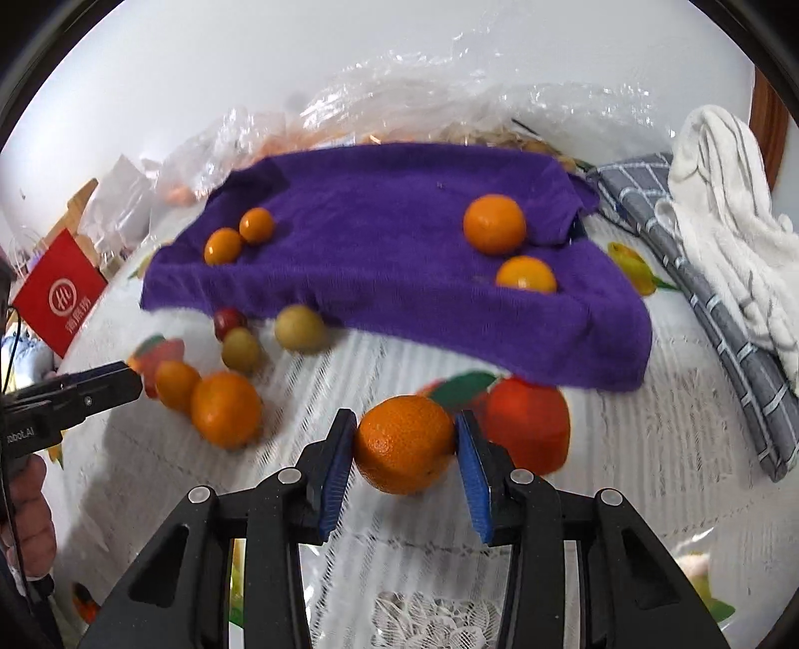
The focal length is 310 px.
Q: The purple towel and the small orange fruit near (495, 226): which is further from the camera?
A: the purple towel
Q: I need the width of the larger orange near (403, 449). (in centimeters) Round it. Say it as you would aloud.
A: four centimetres
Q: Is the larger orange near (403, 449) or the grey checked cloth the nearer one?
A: the larger orange
